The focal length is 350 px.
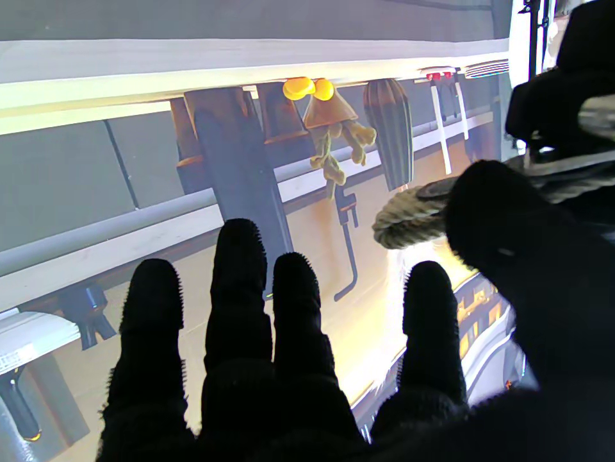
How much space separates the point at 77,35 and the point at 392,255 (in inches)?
21.03

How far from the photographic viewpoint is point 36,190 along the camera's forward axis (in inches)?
11.18

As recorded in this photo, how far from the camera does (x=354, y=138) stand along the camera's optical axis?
549 mm

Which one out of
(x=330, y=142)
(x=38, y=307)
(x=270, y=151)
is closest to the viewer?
(x=38, y=307)

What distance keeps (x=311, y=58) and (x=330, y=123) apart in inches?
3.62

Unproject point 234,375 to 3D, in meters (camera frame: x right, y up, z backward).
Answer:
(-0.020, -0.038, -0.093)

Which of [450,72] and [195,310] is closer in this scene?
[195,310]

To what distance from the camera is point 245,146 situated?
415mm

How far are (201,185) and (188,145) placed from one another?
0.145 ft

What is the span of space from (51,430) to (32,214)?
0.19 m

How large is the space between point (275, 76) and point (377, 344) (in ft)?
1.51

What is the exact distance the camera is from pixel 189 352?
1.235 feet

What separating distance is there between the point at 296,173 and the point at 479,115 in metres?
0.63

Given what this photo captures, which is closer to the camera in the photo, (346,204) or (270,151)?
(270,151)

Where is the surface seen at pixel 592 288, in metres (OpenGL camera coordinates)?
(0.046, -0.009, -0.056)

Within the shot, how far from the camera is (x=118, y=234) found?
1.069ft

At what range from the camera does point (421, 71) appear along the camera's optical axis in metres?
0.69

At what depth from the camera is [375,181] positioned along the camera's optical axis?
59.2 cm

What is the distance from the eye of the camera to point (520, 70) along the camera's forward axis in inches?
41.22

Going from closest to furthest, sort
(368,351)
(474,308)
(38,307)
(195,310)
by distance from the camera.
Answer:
(38,307), (195,310), (368,351), (474,308)

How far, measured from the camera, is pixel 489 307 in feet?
3.32

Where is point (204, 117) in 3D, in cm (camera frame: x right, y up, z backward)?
(-11.3, 12.5, -38.1)

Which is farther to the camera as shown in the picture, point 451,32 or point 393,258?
point 451,32
